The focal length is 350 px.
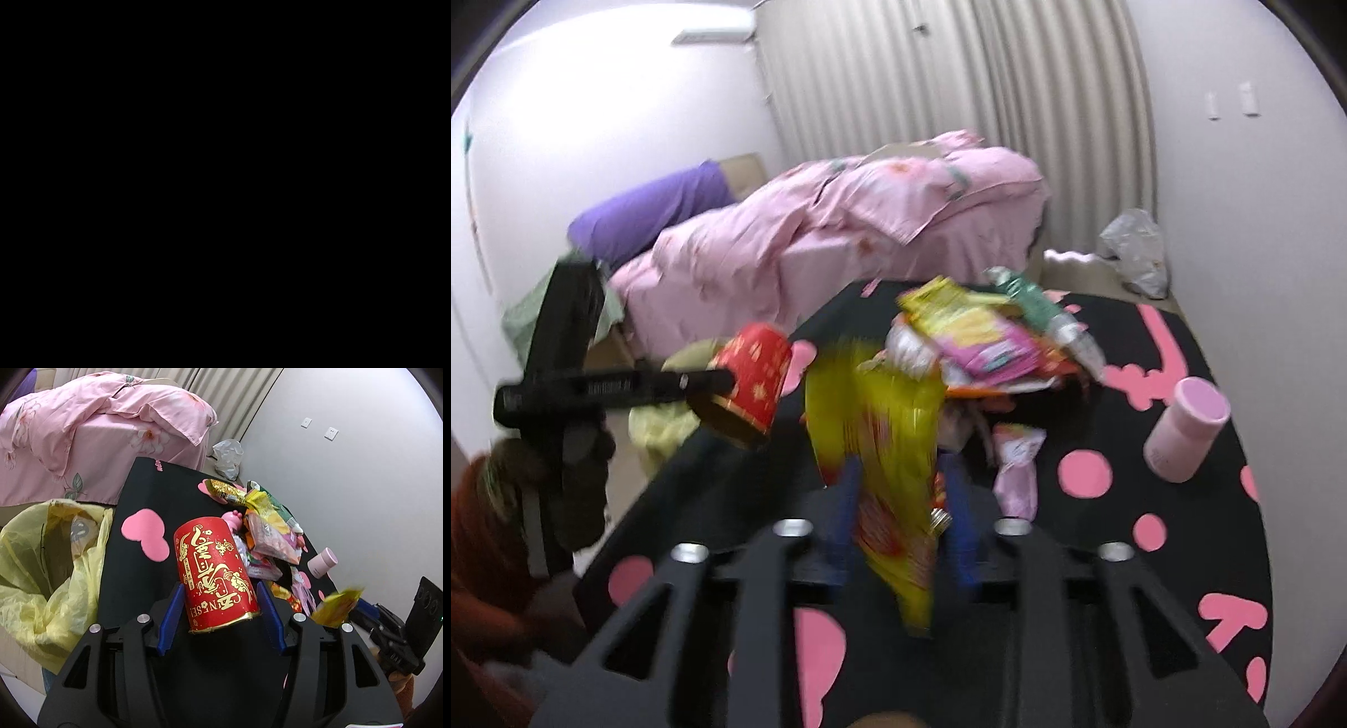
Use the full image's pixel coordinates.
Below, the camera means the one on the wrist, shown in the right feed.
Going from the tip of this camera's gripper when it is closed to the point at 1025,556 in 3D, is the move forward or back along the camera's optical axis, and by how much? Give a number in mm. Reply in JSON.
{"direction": "back", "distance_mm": 60}

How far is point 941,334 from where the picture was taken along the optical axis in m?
0.281

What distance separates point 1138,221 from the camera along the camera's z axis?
1341mm

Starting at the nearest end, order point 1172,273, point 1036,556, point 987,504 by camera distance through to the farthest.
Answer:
point 1036,556, point 987,504, point 1172,273

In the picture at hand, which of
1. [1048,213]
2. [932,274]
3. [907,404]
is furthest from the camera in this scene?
[1048,213]

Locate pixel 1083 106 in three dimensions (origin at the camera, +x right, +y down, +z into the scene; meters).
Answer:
(1.077, -1.589, 1.338)

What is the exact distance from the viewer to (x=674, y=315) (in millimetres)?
1070

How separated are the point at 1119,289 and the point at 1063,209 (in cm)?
68.6

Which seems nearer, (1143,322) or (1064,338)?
(1064,338)

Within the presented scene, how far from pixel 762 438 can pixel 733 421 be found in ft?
0.094

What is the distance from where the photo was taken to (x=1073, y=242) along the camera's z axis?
1.906 metres

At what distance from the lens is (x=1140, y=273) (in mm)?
1360

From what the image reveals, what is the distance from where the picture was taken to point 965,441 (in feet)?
0.850

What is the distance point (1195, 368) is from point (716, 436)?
0.521 metres

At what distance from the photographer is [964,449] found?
0.259 m

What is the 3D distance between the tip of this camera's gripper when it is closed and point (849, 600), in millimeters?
110

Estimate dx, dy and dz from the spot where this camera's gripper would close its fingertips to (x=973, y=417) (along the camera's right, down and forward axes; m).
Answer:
(0.057, -0.005, 0.138)

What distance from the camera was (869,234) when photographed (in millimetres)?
572

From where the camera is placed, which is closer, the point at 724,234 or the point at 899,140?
the point at 724,234

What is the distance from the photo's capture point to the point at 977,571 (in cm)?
7.1

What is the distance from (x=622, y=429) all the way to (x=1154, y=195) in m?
3.177

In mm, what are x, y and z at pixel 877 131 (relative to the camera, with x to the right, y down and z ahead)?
(-155, -1759, 2027)

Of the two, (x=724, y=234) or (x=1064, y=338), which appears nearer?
(x=1064, y=338)

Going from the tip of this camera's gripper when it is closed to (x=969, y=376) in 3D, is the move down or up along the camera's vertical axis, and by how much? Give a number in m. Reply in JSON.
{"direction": "up", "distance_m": 0.037}

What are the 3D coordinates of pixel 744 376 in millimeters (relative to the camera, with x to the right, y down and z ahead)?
(-111, -1, 229)

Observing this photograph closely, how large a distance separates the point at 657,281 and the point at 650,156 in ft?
4.483

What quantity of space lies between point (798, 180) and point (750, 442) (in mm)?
685
